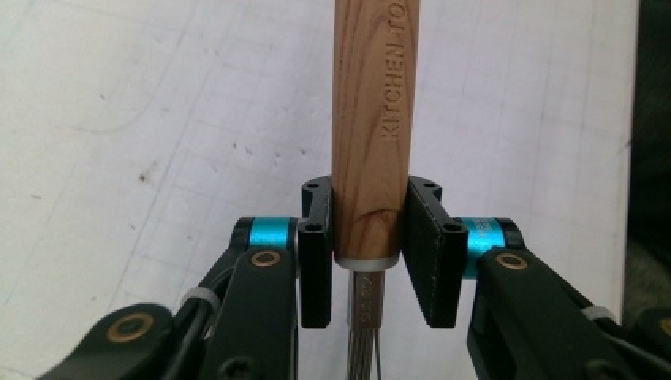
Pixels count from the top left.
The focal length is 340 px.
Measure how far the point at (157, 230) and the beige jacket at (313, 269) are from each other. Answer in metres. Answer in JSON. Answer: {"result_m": null}
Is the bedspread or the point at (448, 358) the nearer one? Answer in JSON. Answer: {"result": null}
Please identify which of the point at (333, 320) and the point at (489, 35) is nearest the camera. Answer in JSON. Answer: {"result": "point at (333, 320)"}
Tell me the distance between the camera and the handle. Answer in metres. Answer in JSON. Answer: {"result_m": 0.082}
